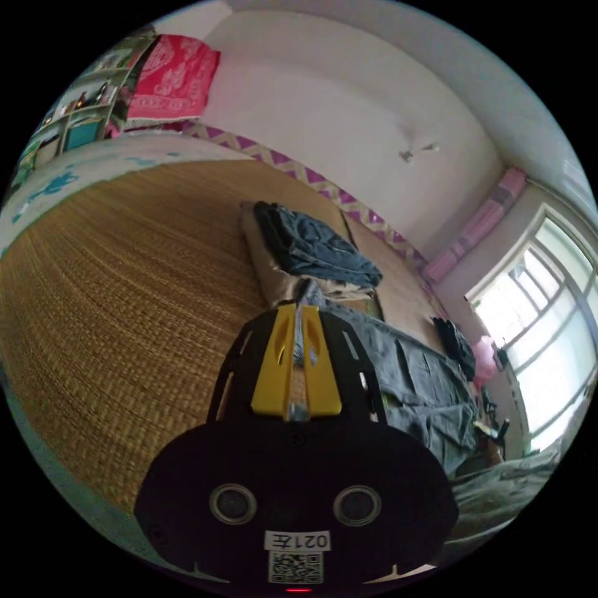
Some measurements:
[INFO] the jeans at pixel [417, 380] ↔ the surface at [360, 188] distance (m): 1.94
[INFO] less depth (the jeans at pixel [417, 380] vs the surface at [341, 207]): jeans at pixel [417, 380]
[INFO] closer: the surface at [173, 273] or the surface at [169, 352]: surface at [169, 352]
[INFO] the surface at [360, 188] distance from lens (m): 1.65
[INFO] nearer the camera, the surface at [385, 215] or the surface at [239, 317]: surface at [239, 317]
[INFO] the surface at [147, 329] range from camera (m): 0.20
